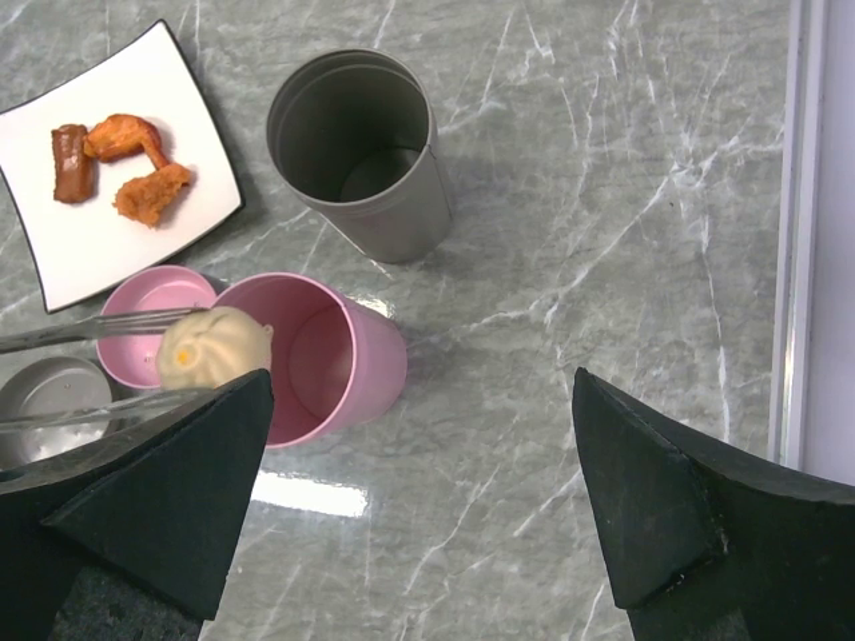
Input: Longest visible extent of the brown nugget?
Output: 6.3cm
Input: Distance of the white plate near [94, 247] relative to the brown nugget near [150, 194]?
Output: 8.7cm
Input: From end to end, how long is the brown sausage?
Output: 7.4cm
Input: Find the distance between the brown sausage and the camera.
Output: 49.1cm
